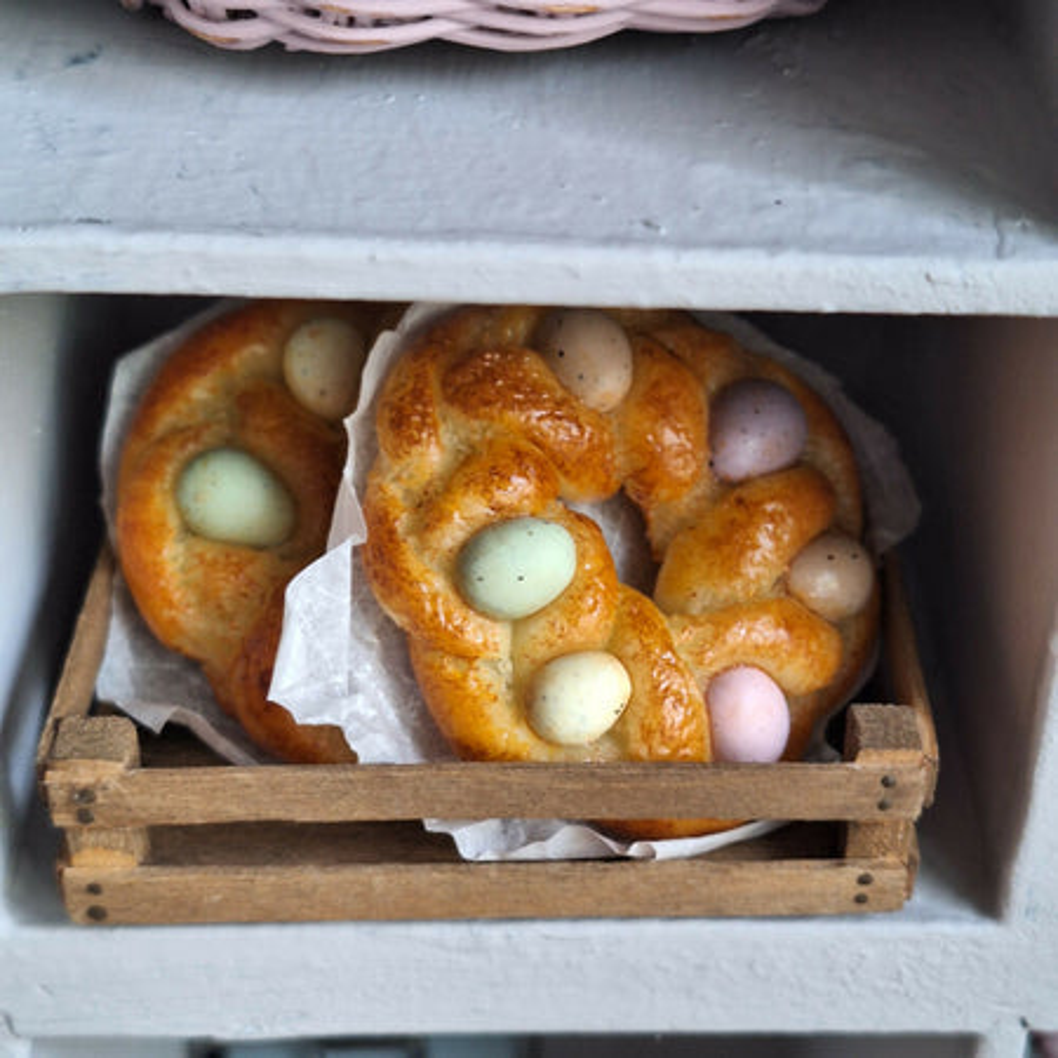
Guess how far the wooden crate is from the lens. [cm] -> 15.0 cm.
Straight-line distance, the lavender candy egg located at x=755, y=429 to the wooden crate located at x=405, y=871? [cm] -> 3.4 cm.
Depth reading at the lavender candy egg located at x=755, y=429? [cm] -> 15.6 cm.
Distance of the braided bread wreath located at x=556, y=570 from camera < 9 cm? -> No.
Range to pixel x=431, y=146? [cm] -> 13.9 cm.
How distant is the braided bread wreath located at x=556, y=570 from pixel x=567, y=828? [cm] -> 1.6 cm.
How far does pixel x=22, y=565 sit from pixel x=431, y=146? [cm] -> 4.0 cm.
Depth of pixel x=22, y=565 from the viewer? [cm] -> 15.8 cm.
